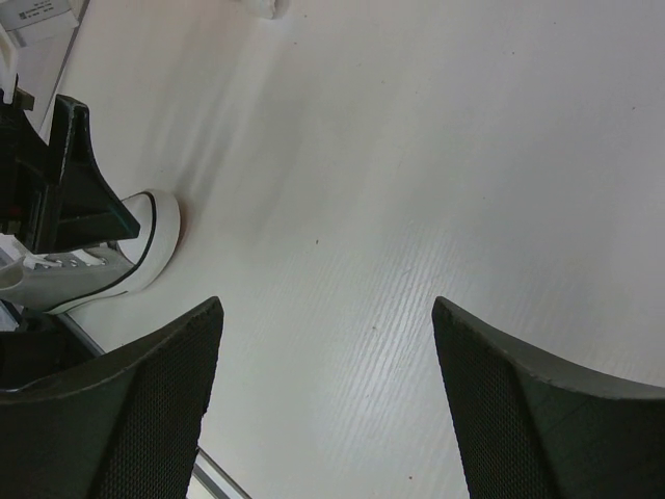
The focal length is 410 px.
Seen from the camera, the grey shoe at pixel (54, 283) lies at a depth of 407 mm.
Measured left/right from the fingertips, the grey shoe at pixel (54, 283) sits 276 mm to the left.
